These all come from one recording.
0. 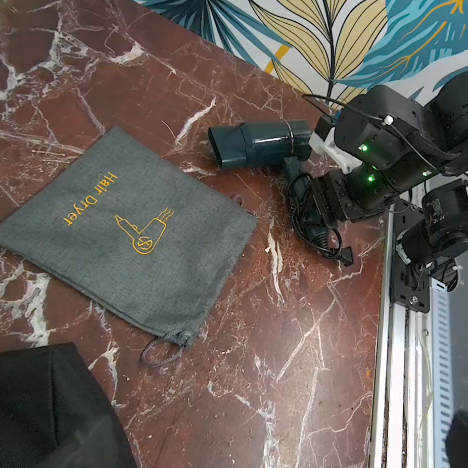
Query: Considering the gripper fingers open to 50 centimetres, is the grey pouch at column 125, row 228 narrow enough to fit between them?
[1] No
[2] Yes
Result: [2] Yes
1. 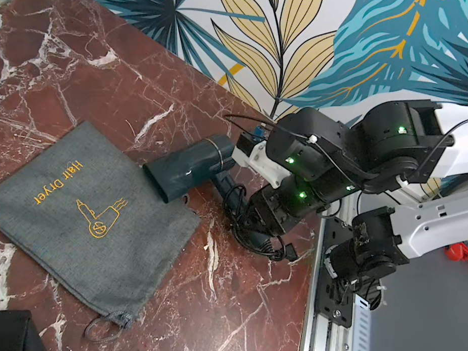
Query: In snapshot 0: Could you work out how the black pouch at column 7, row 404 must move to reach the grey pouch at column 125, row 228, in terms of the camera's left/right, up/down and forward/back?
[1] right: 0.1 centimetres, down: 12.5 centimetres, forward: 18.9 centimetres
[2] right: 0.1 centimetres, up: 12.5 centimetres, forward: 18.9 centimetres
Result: [2] right: 0.1 centimetres, up: 12.5 centimetres, forward: 18.9 centimetres
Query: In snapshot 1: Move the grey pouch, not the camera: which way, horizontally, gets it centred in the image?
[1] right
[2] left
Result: [1] right
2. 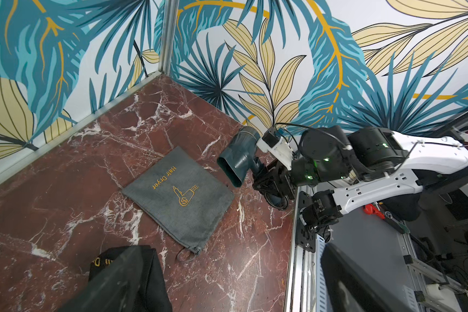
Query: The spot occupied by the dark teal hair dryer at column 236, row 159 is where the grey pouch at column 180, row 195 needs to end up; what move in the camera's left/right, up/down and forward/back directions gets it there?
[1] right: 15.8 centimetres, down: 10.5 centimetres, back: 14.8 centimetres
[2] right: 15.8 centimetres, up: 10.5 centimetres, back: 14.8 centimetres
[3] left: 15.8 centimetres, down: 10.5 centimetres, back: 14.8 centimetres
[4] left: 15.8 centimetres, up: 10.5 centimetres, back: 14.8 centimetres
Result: [2] right: 15.8 centimetres, up: 10.5 centimetres, back: 14.8 centimetres
